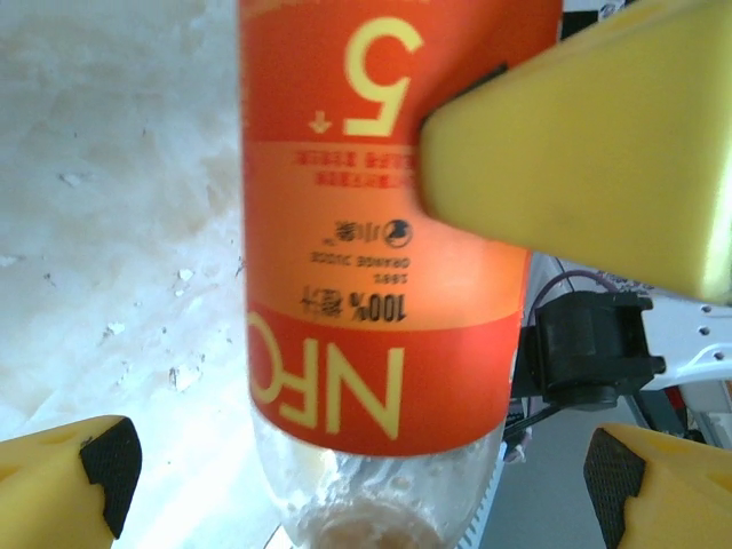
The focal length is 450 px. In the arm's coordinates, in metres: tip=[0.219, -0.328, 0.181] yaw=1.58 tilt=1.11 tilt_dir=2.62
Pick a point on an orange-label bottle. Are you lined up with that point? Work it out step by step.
Orange-label bottle: pixel (384, 311)
Going straight down, the gripper lands at: (97, 458)
Error right in the image ~ -0.021 m (as if seen from straight overhead; perspective puts the point's pixel right of the landing spot)
Error up in the image ~ 0.017 m
Image right, in the arm's axes = (cos(yaw), sin(yaw)) = (cos(1.58), sin(1.58)) = (-0.009, 1.000)
Image up, in the arm's axes = (-sin(yaw), cos(yaw)) = (-1.000, -0.009)
Move = error right * image right + error up * image up = -0.021 * (-0.009, 1.000) + 0.017 * (-1.000, -0.009) = (-0.017, -0.021) m
Goal = tip + move = (0.219, -0.328) + (-0.017, -0.021) = (0.202, -0.349) m
Length of the move = sqrt((-0.017)**2 + (-0.021)**2) = 0.027 m
Lined up (within 0.02 m)? 0.027 >= 0.02, so no
